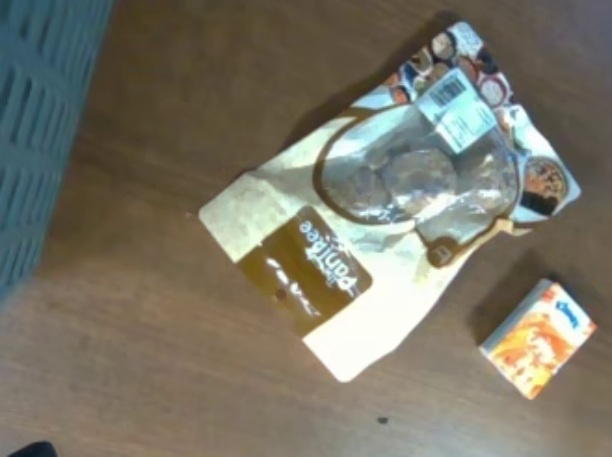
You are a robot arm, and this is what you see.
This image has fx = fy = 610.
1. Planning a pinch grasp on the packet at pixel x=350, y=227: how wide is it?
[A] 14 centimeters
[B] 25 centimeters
A
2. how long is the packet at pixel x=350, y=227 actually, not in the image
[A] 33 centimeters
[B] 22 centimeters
B
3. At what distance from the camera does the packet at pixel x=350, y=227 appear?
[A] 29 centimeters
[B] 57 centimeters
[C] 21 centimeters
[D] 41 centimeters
D
